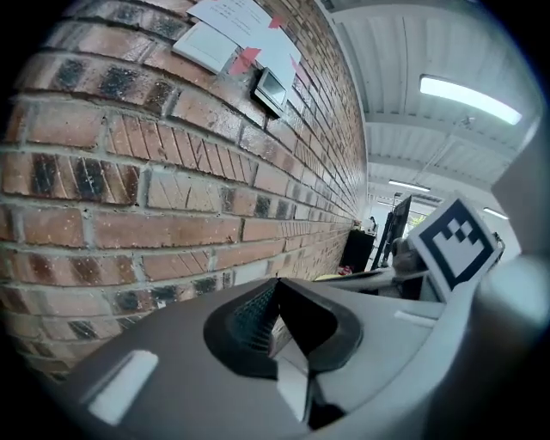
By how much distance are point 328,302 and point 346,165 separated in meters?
1.033

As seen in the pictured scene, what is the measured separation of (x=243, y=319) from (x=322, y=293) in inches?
2.06

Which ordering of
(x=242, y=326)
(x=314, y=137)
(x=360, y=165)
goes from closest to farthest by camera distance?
(x=242, y=326) → (x=314, y=137) → (x=360, y=165)

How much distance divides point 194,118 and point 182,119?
1.8 cm

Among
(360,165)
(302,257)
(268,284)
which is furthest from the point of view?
(360,165)

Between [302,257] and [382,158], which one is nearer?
[302,257]

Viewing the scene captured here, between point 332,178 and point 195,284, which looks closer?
point 195,284

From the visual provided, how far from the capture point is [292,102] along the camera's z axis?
0.921 feet

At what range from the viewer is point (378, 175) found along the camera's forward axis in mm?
3044

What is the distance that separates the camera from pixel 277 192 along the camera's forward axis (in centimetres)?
32.7

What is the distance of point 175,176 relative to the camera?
150 mm

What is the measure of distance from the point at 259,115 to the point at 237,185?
152mm

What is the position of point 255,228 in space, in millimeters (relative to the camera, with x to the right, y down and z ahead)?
(-46, 23, 298)

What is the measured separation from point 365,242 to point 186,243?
239.7cm

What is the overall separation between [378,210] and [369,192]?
71.2 cm

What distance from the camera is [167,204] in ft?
0.492

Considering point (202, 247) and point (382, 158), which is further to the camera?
point (382, 158)

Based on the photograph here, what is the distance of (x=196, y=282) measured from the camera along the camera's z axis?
21.0 centimetres

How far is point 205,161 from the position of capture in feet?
0.579

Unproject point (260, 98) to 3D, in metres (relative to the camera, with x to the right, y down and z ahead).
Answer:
(-0.028, -0.234, 0.198)

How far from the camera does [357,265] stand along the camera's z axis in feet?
6.188

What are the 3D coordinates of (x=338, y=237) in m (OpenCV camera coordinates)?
(0.627, 0.192, 1.214)

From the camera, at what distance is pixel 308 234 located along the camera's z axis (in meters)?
0.567
